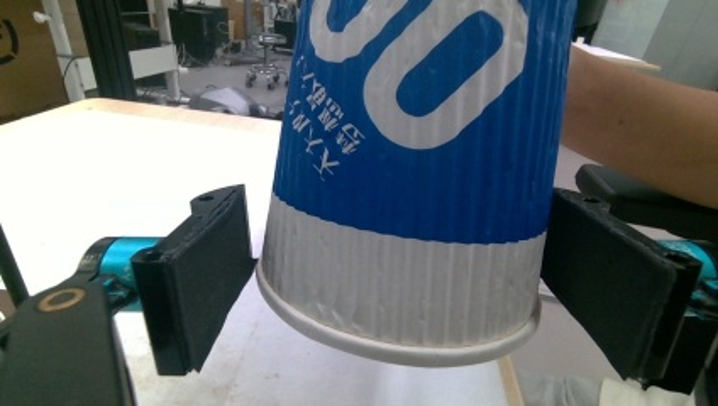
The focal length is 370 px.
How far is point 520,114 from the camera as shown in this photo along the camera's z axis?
69 mm

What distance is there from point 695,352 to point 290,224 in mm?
90

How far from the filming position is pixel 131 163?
14.83 inches

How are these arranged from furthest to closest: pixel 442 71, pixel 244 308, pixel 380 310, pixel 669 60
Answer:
pixel 669 60, pixel 244 308, pixel 380 310, pixel 442 71

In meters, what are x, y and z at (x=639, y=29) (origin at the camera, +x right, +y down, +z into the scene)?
(2.718, -1.682, 3.538)

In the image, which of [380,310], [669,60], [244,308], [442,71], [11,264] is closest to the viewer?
[442,71]

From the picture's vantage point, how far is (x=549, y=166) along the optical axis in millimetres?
78

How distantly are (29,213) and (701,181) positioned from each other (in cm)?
51.4

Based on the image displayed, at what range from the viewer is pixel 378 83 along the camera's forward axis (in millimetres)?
74

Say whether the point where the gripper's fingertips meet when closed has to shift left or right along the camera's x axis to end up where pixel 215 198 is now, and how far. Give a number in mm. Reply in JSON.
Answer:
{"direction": "left", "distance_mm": 44}

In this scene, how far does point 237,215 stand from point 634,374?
0.296 ft

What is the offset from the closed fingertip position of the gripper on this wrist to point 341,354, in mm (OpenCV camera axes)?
(-20, 78, 92)

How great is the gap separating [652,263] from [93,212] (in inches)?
13.96

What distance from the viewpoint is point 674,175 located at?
0.271 meters

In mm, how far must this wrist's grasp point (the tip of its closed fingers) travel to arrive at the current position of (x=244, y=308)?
150

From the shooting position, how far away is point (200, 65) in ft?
11.490

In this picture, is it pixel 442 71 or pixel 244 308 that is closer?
pixel 442 71

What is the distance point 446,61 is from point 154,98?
2.806 metres

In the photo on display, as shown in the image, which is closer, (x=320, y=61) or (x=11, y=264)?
(x=320, y=61)

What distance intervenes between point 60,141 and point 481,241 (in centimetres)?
49.7

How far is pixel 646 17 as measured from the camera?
3.483 metres

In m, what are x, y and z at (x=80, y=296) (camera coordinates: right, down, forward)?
(-0.047, 0.016, 0.061)

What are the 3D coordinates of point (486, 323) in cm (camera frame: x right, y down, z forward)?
(2.6, 2.5, 7.5)

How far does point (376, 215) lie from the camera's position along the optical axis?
0.070 meters

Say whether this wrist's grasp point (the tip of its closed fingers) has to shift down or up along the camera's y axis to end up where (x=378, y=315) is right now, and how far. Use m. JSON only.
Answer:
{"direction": "down", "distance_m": 0.019}

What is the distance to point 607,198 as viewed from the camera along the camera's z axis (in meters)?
0.309
